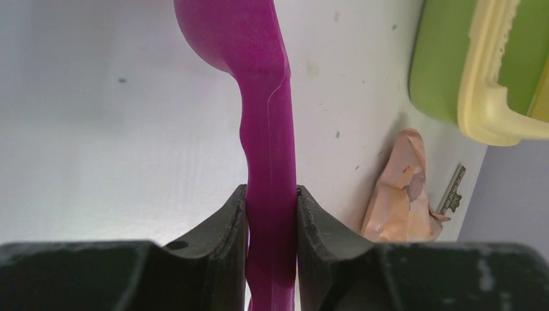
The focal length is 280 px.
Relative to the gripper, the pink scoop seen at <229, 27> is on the left.
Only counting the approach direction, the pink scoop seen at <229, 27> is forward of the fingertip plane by 0.022 metres.
